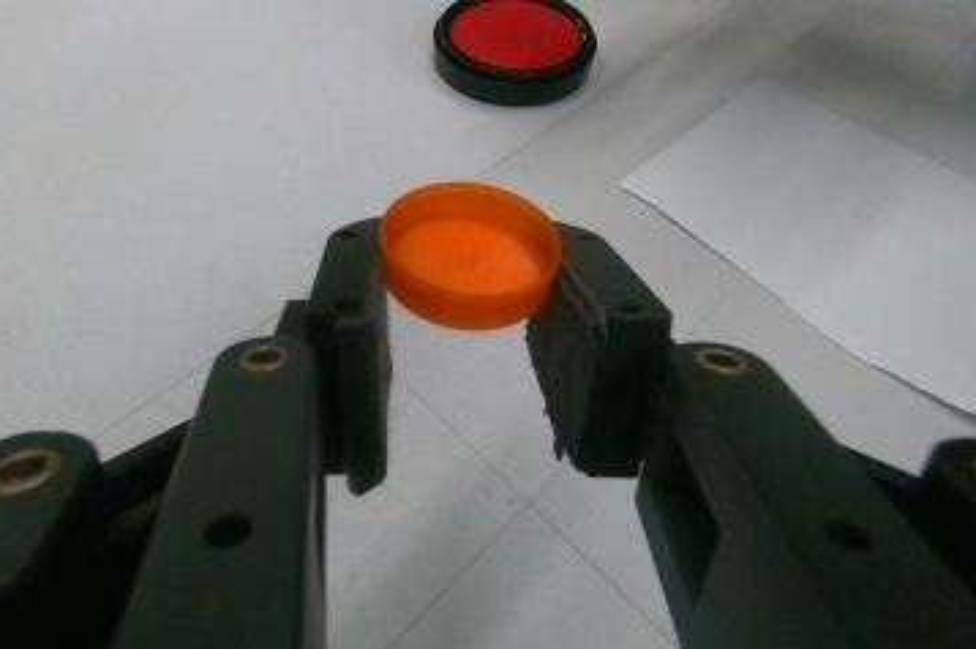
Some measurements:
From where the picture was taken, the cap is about 11.1 cm away.
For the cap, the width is 3.2 cm.
